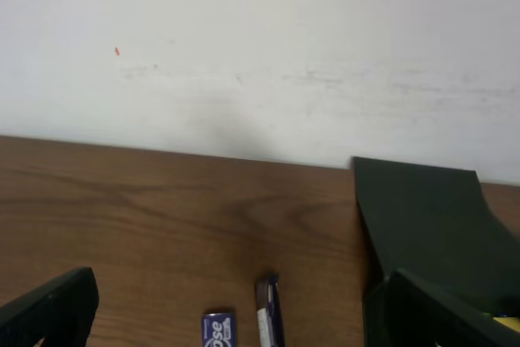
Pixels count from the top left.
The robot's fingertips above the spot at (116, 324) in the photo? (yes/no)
yes
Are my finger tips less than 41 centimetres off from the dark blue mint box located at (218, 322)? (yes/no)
yes
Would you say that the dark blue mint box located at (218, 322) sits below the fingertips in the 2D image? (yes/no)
yes
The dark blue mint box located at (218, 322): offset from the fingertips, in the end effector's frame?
left: 2.3 centimetres / down: 24.3 centimetres / forward: 17.9 centimetres
